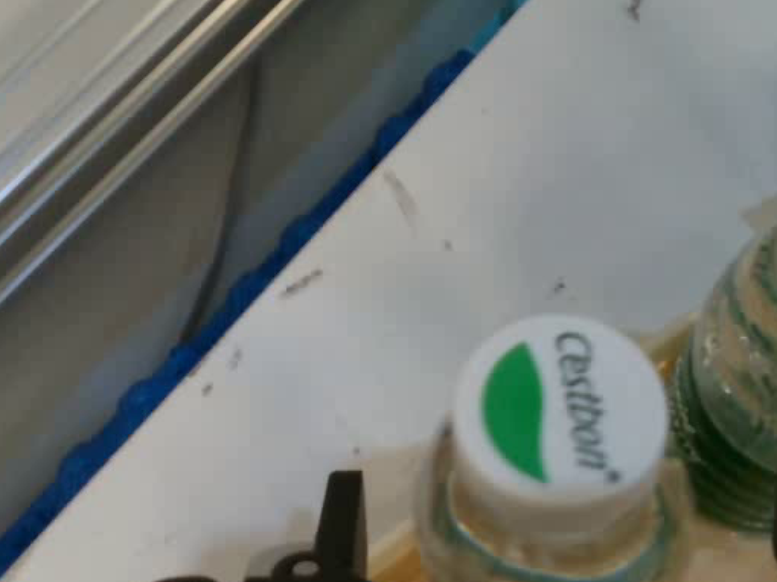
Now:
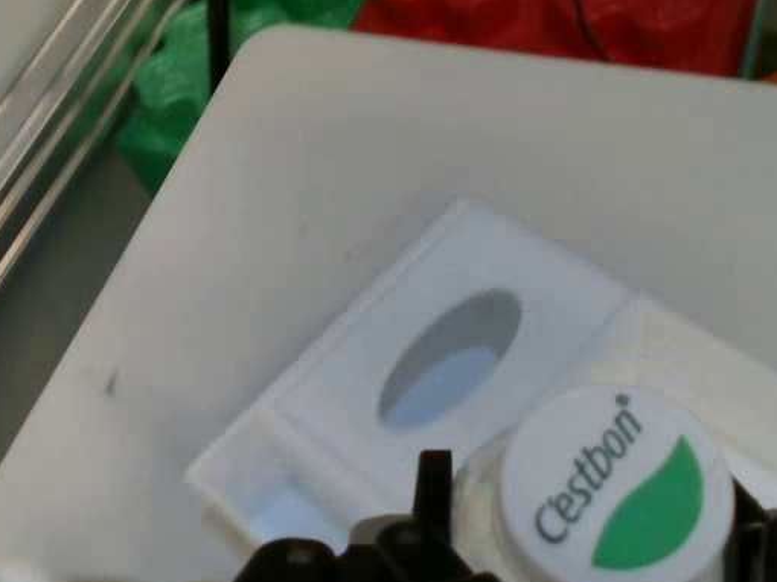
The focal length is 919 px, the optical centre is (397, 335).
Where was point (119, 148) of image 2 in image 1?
out of view
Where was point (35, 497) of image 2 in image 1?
[521, 108]
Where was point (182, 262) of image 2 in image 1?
out of view
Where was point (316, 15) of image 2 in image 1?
out of view
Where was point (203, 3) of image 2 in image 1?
out of view
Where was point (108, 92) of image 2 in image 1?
out of view
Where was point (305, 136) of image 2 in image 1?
out of view
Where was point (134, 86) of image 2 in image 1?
out of view
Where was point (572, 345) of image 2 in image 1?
out of view
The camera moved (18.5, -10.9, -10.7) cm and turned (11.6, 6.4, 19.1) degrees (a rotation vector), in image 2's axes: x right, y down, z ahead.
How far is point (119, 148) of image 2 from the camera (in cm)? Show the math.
Match in image 1: out of view, so can't triangulate
Depth ≈ 77.7 cm
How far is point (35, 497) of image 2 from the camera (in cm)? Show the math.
Match in image 1: (521, 108)
Lens distortion: small
Corrected for the turn = (521, 108) rotated by (-11.6, -6.4, -19.1) degrees = (369, 286)
Shift in x = 369 − 35 = 334 px
Pixels from centre = 369 − 397 = -28 px
Depth = (focal length × move right − pixels from centre × move ahead) / shift = (919 × 18.5 − (-28) × (-10.7)) / 334 = (17001.5 − 299.6) / 334 = 16701.9 / 334 = 50.0 cm
